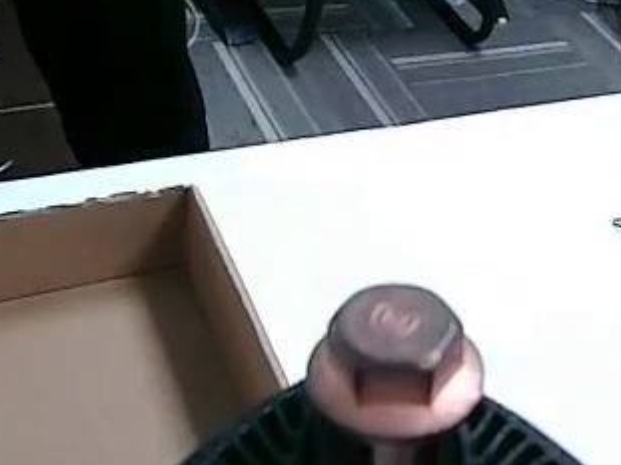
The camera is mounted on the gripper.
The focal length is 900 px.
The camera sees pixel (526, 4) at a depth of 197.2 centimetres.
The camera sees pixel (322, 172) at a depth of 51.1 centimetres.
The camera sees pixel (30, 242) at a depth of 40.6 centimetres.
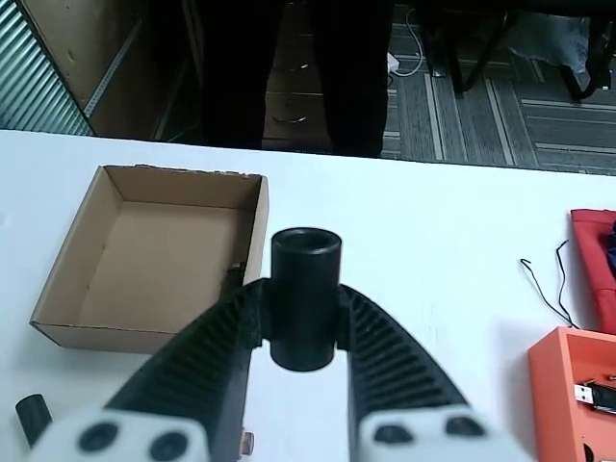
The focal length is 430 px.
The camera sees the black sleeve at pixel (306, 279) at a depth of 13.1 centimetres.
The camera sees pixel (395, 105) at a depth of 146.5 centimetres.
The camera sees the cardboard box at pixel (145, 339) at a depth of 31.3 centimetres.
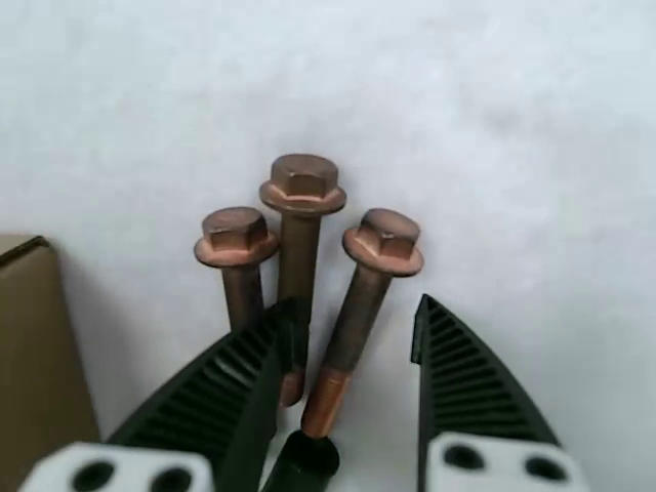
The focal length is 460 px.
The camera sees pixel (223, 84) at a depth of 11.1 centimetres.
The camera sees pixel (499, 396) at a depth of 9.0 centimetres.
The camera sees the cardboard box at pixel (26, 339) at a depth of 12.3 centimetres.
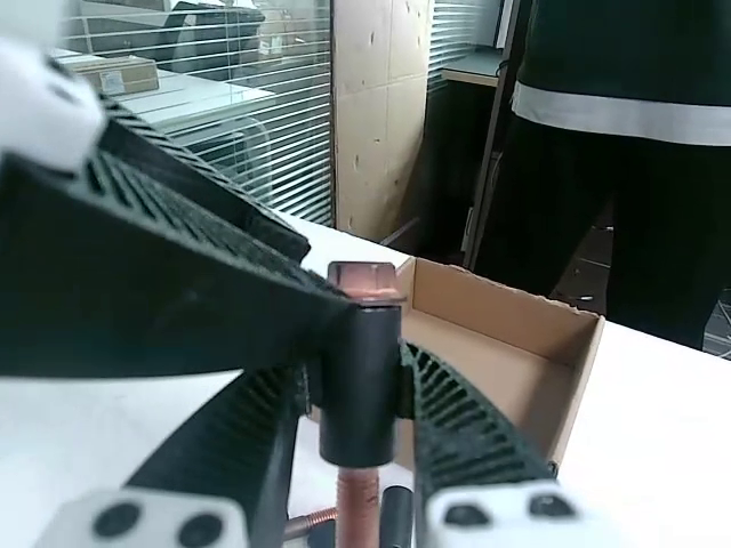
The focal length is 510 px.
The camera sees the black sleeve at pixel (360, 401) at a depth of 12.4 centimetres.
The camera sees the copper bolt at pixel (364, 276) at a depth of 12.6 centimetres.
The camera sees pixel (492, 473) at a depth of 8.5 centimetres.
